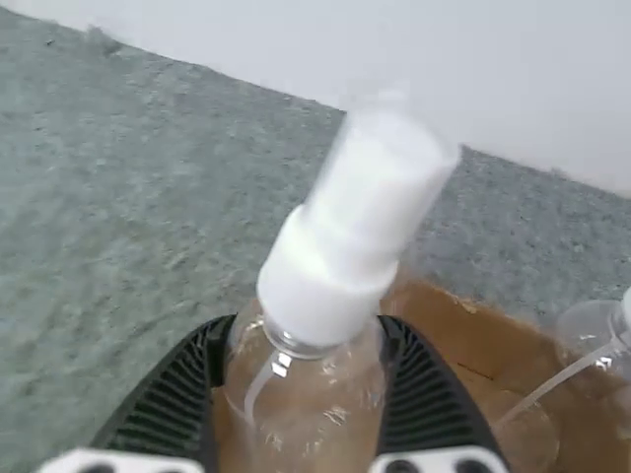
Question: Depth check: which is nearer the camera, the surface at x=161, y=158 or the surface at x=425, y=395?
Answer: the surface at x=425, y=395

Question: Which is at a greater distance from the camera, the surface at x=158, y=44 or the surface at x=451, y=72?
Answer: the surface at x=158, y=44

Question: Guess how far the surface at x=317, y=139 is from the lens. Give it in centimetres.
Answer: 34.9 centimeters

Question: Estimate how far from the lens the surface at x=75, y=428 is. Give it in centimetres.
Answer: 20.6 centimeters

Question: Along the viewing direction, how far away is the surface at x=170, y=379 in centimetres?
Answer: 9.5 centimeters

